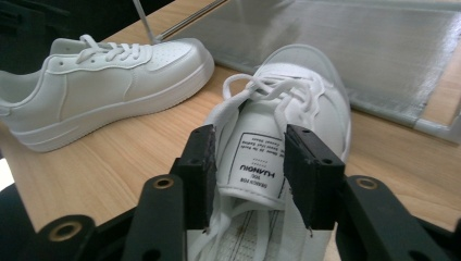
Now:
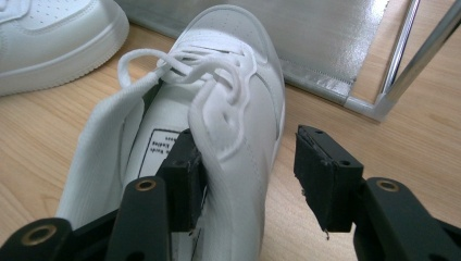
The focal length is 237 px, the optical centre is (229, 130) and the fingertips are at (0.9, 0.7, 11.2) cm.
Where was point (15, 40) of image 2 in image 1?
[141, 78]
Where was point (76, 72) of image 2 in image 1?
[174, 101]
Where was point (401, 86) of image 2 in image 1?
out of view
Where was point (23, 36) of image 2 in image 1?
[145, 75]
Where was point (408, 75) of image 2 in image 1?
out of view
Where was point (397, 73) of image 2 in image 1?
out of view
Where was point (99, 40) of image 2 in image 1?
[193, 77]
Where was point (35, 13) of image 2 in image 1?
[154, 59]
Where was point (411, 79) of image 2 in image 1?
out of view
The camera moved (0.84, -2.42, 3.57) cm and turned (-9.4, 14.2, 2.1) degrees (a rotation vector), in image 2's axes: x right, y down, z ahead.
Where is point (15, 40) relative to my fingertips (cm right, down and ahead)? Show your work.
In image 1: (141, 78)
Lens distortion: small
Without the rotation = (141, 78) rotated by (9.4, -14.2, -2.1) degrees = (55, 29)
Parallax in x = 55 - 15 = 40 px
Pixels from centre = 55 - 229 = -174 px
Depth = (focal length * move right - pixels from centre * move ahead) / parallax = (237 * 0.84 - (-174) * 3.57) / 40 = (199.08 - (-621.18)) / 40 = 820.26 / 40 = 20.5 cm
Right of the camera ~ -18.7 cm
Down from the camera ~ -7.8 cm
Offset = (right, down, depth) - fingertips = (-18.7, -7.8, 20.5) - (0.9, 0.7, 11.2) = (-19.6, -8.5, 9.3) cm
Is that point where the fingertips would close? no
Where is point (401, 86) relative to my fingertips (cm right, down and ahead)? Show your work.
In image 1: out of view, so can't triangulate
Depth by eye ~ 17.7 cm
Right of the camera ~ 13.0 cm
Down from the camera ~ -3.3 cm
Offset = (right, down, depth) - fingertips = (13.0, -3.3, 17.7) - (0.9, 0.7, 11.2) = (12.1, -4.0, 6.5) cm
Is that point where the fingertips would close? no
